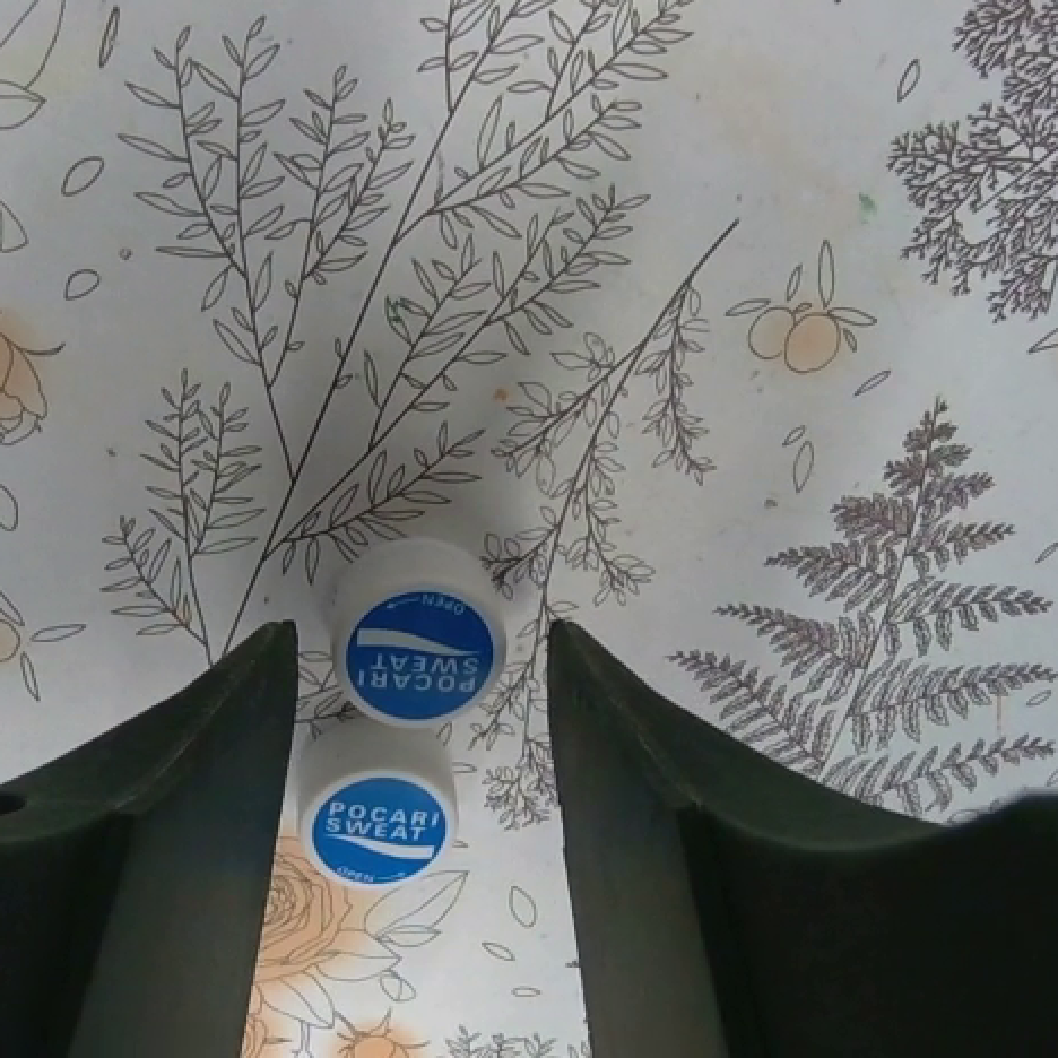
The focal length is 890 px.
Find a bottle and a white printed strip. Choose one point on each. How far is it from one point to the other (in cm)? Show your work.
Bottle: pixel (419, 645), depth ≈ 14.6 cm
White printed strip: pixel (360, 842), depth ≈ 16.1 cm
Gap across the image ≈ 3.9 cm
Depth gap = 16.1 - 14.6 = 1.5 cm
Total distance = √(gap across the image² + depth gap²) = √(3.9² + 1.5²) = 4.2 cm
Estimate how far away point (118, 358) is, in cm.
13.8
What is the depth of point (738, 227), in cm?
14.0
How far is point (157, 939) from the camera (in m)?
0.074
